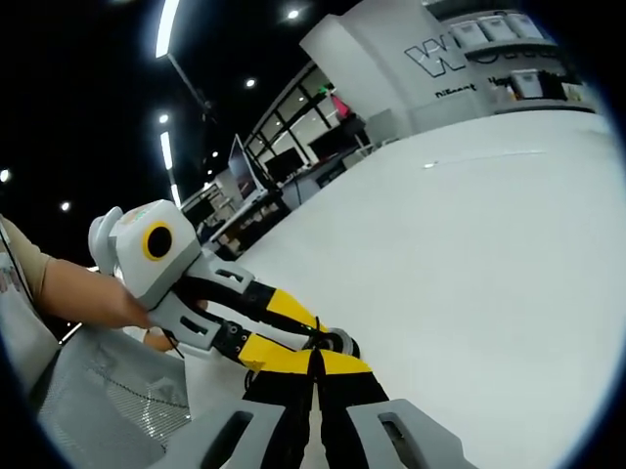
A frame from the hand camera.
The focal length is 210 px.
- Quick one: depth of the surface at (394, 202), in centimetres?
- It's about 31.3cm away.
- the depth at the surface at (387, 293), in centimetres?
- It's roughly 16.9cm from the lens.
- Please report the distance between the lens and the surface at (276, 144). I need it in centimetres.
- About 368.2cm.
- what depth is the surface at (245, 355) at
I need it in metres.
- The camera is 0.112m from the surface at (245, 355).
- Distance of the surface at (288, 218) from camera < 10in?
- Nope
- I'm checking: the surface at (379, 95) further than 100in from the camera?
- Nope
